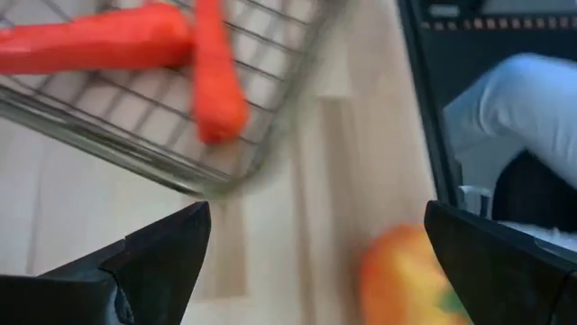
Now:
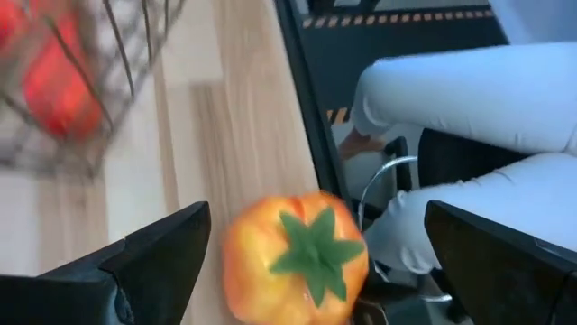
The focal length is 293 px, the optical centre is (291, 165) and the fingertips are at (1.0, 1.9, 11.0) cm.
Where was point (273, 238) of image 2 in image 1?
[431, 272]
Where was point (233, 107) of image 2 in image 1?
[360, 126]
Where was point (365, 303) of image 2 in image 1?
out of view
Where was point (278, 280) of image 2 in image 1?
[440, 316]
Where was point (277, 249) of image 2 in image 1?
[438, 285]
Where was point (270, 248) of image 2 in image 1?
[432, 284]
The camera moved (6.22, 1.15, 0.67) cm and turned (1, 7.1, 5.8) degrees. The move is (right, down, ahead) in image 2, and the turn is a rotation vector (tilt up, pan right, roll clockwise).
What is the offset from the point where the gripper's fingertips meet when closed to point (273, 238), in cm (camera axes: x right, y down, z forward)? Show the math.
Match in image 1: (431, 272)
Lens distortion: small
Without the rotation = (431, 272) rotated by (-1, -7.1, -5.8) degrees = (399, 260)
Shift in x = 399 - 273 = 126 px
Pixels from centre = 399 - 291 = 108 px
Depth = (focal length × move right - pixels from centre × move ahead) / shift = (293 × 6.22 - 108 × 0.67) / 126 = (1822.46 - 72.36) / 126 = 1750.1 / 126 = 13.9 cm
Right of the camera = (x - centre x) × depth / focal length = (273 - 291) × 13.9 / 293 = -0.9 cm
Down from the camera = (y - centre y) × depth / focal length = (238 - 165) × 13.9 / 293 = 3.5 cm
Offset = (right, down, depth) - fingertips = (-0.9, 3.5, 13.9) - (1.0, 1.9, 11.0) = (-1.9, 1.6, 2.9) cm
If I closed now, would that point be between the fingertips? no
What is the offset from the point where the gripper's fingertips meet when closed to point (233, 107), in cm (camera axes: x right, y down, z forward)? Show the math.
Match in image 1: (360, 126)
Lens distortion: small
Without the rotation = (360, 126) rotated by (-1, -7.1, -5.8) degrees = (319, 127)
Shift in x = 319 - 233 = 86 px
Pixels from centre = 319 - 291 = 28 px
Depth = (focal length × move right - pixels from centre × move ahead) / shift = (293 × 6.22 - 28 × 0.67) / 86 = (1822.46 - 18.76) / 86 = 1803.7 / 86 = 21.0 cm
Right of the camera = (x - centre x) × depth / focal length = (233 - 291) × 21.0 / 293 = -4.2 cm
Down from the camera = (y - centre y) × depth / focal length = (107 - 165) × 21.0 / 293 = -4.2 cm
Offset = (right, down, depth) - fingertips = (-4.2, -4.2, 21.0) - (1.0, 1.9, 11.0) = (-5.2, -6.1, 10.0) cm
If I closed now, would that point be between the fingertips? no
